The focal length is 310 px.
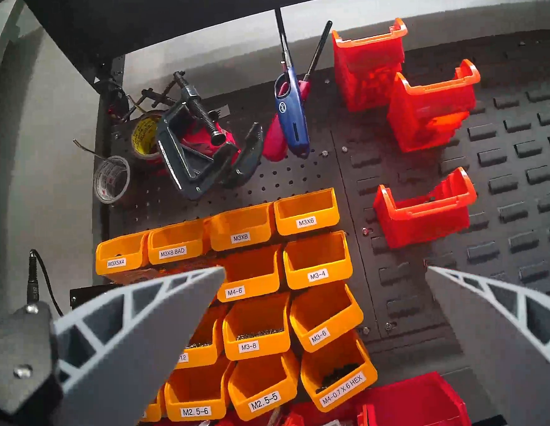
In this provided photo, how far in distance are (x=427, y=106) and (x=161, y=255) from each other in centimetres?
44.1

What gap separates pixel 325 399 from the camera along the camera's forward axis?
1.244 ft

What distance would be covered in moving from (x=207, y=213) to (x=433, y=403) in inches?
18.42

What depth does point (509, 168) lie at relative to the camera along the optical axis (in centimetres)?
45.1

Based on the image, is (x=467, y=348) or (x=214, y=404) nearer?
(x=467, y=348)

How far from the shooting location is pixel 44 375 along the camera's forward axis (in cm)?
5.2

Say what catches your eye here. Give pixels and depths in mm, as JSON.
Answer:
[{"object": "small yellow-orange labelled bins", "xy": [257, 311], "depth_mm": 481}]

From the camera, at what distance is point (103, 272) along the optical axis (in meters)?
0.496

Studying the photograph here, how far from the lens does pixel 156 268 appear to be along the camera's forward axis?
1.698 ft

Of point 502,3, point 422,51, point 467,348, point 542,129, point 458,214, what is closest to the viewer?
point 467,348

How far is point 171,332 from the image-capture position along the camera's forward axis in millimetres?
91

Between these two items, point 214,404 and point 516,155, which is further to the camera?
point 516,155

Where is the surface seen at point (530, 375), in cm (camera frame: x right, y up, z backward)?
(5.7, -3.8, -5.6)

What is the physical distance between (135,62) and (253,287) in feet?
2.490

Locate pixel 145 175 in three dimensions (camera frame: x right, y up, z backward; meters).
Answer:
(-0.256, 0.072, -0.615)

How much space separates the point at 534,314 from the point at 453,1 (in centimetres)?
92.7

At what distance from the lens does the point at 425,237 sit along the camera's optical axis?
0.347 meters

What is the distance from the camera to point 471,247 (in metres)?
0.441
